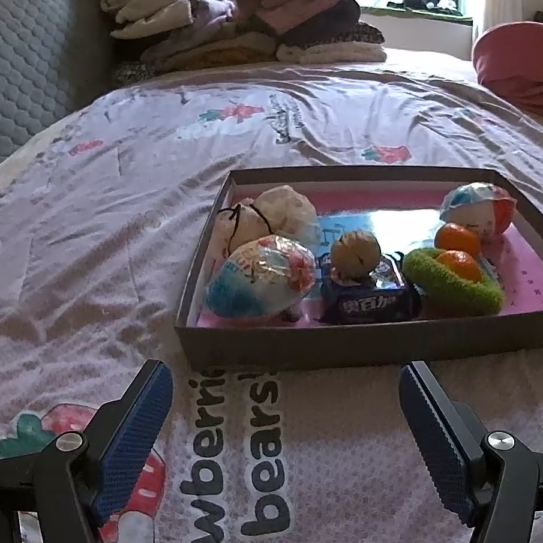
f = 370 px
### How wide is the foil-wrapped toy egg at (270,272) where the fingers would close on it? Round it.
2 inches.

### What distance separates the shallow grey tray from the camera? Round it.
8 inches.

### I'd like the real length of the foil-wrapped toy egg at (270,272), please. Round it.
3 inches.

